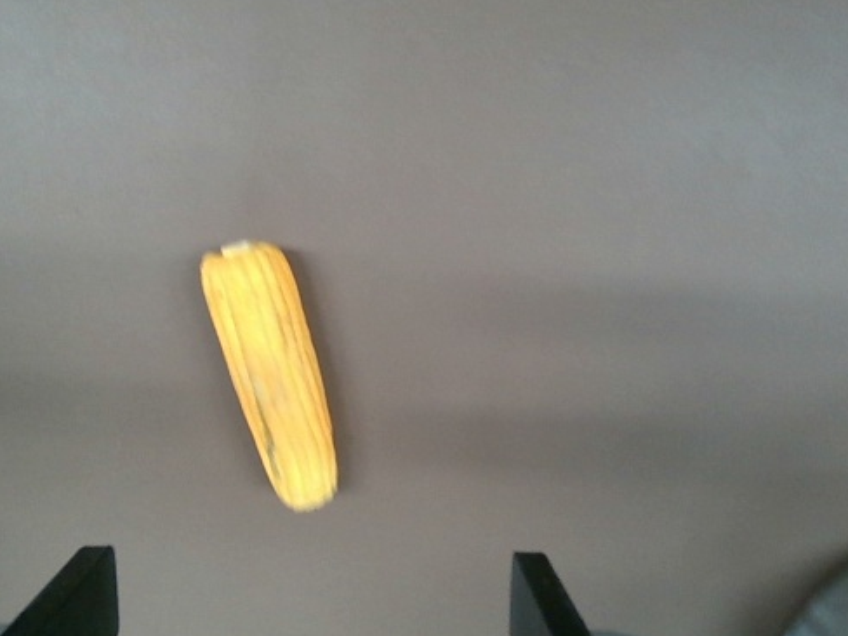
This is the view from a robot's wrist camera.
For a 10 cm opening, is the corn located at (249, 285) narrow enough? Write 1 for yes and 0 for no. 1
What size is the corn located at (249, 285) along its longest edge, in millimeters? 156 mm
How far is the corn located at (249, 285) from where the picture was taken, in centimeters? 35.2 cm
